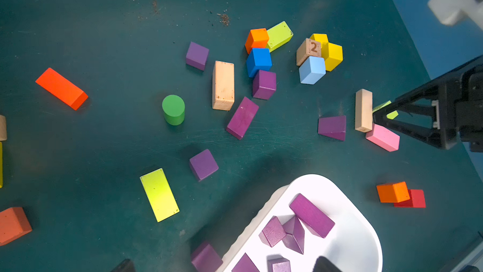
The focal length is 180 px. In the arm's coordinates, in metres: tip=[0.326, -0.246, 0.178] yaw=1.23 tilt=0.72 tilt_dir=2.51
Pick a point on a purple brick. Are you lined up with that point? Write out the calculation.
Purple brick: pixel (240, 122)
Spot straight below the gripper: (195, 224)
Offset right in the picture ~ 0.061 m
Offset up in the picture ~ 0.138 m
Picture right, in the arm's axes = (cos(yaw), sin(yaw)) = (cos(1.23), sin(1.23)) = (0.334, 0.942)
Picture up, in the arm's axes = (-sin(yaw), cos(yaw)) = (-0.942, 0.334)
Move = offset right * picture right + offset up * picture up = 0.061 * (0.334, 0.942) + 0.138 * (-0.942, 0.334) = (-0.110, 0.104) m
New position = tip + move = (0.326, -0.246) + (-0.110, 0.104) = (0.216, -0.142) m
Length of the move = sqrt((-0.110)**2 + 0.104**2) = 0.151 m
Lined up (within 0.02 m)? 0.151 >= 0.02, so no
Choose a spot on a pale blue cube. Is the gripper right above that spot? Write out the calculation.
Pale blue cube: pixel (313, 70)
Spot straight below the gripper: (195, 224)
Offset right in the picture ~ 0.187 m
Offset up in the picture ~ 0.230 m
Picture right, in the arm's axes = (cos(yaw), sin(yaw)) = (cos(1.23), sin(1.23)) = (0.334, 0.942)
Picture up, in the arm's axes = (-sin(yaw), cos(yaw)) = (-0.942, 0.334)
Move = offset right * picture right + offset up * picture up = 0.187 * (0.334, 0.942) + 0.230 * (-0.942, 0.334) = (-0.154, 0.253) m
New position = tip + move = (0.326, -0.246) + (-0.154, 0.253) = (0.172, 0.007) m
Length of the move = sqrt((-0.154)**2 + 0.253**2) = 0.296 m
Lined up (within 0.02 m)? 0.296 >= 0.02, so no
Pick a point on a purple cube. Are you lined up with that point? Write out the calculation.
Purple cube: pixel (197, 53)
Spot straight below the gripper: (195, 224)
Offset right in the picture ~ -0.006 m
Offset up in the picture ~ 0.236 m
Picture right, in the arm's axes = (cos(yaw), sin(yaw)) = (cos(1.23), sin(1.23)) = (0.334, 0.942)
Picture up, in the arm's axes = (-sin(yaw), cos(yaw)) = (-0.942, 0.334)
Move = offset right * picture right + offset up * picture up = -0.006 * (0.334, 0.942) + 0.236 * (-0.942, 0.334) = (-0.224, 0.073) m
New position = tip + move = (0.326, -0.246) + (-0.224, 0.073) = (0.102, -0.173) m
Length of the move = sqrt((-0.224)**2 + 0.073**2) = 0.236 m
Lined up (within 0.02 m)? 0.236 >= 0.02, so no
